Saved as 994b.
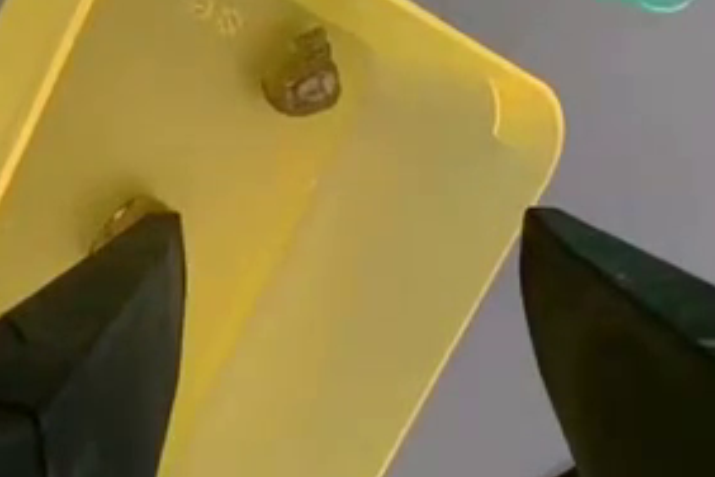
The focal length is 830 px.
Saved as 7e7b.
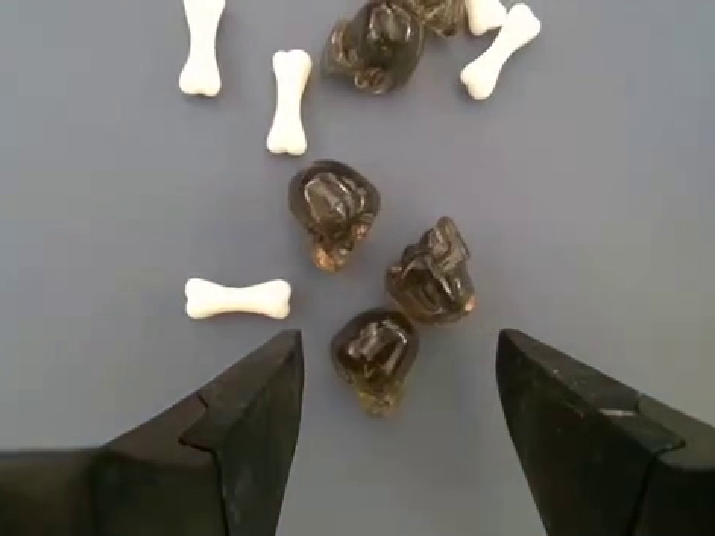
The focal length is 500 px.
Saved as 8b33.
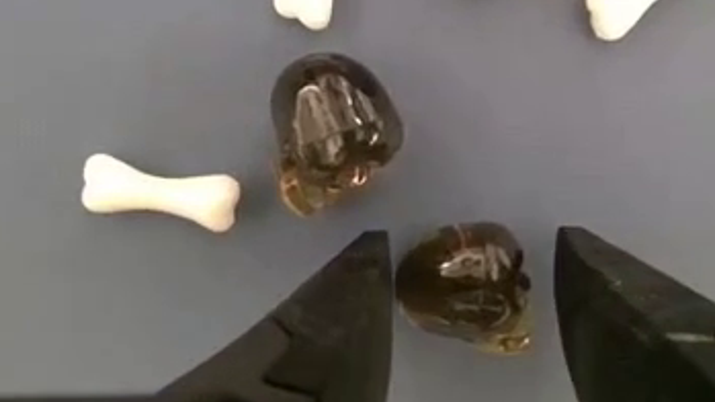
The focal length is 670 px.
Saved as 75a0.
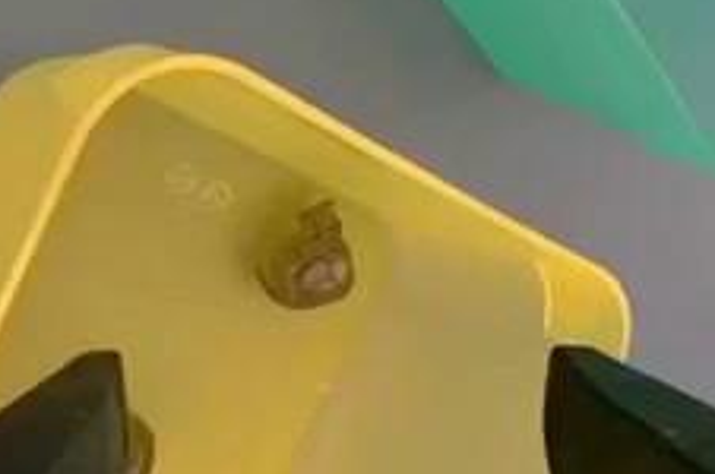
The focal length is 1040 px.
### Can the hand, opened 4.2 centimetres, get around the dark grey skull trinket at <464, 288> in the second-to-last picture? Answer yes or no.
yes

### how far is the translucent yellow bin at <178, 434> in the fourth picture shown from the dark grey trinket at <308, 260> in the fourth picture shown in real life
5.2 centimetres

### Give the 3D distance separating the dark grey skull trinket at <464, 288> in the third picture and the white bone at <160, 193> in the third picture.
Somewhere around 5.0 centimetres.

